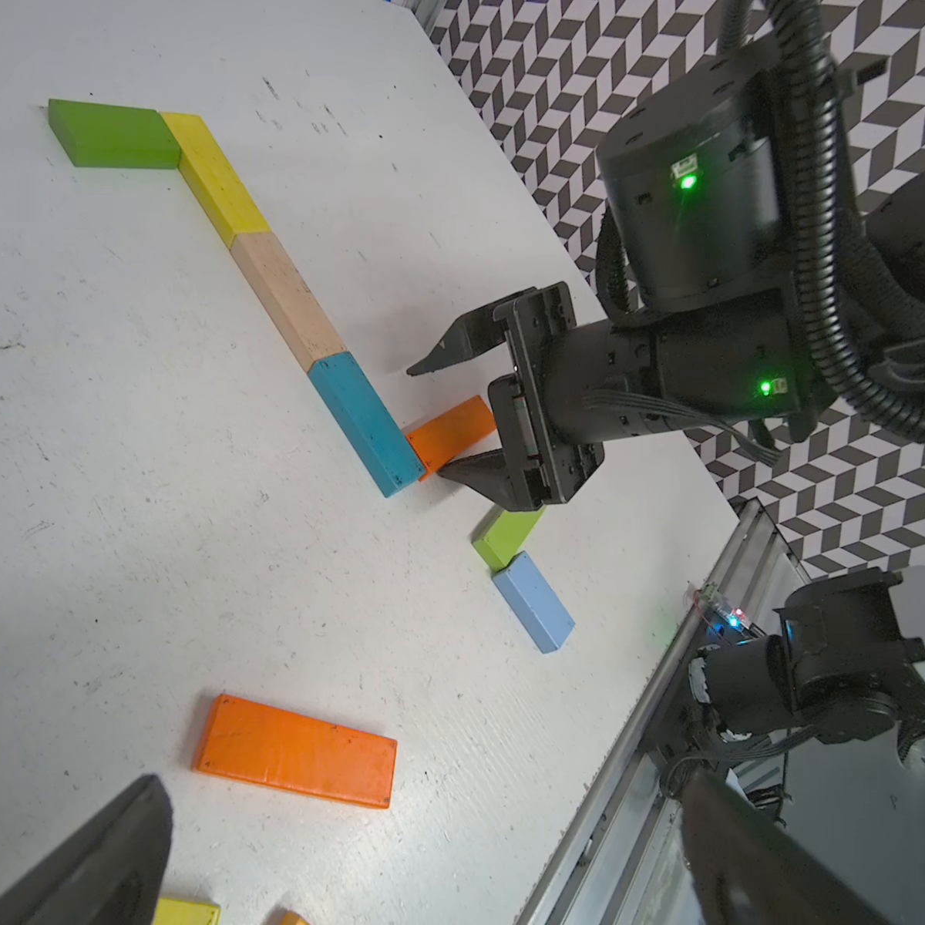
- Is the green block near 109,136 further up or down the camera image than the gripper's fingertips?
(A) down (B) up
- B
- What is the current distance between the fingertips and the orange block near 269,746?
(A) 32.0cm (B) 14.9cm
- B
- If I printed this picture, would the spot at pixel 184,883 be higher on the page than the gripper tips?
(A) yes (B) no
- B
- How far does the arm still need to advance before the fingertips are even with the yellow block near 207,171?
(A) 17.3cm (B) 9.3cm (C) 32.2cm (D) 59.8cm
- C
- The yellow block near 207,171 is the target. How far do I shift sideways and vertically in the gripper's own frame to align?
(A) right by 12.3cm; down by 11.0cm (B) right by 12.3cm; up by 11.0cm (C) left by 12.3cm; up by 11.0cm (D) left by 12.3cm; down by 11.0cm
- C
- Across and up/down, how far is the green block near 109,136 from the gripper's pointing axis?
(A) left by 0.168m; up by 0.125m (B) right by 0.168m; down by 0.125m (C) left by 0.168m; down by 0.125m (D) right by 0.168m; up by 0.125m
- A
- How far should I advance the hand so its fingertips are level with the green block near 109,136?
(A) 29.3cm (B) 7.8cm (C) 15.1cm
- A
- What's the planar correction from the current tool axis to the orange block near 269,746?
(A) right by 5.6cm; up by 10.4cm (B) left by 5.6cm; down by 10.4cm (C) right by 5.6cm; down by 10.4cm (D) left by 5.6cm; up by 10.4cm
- B
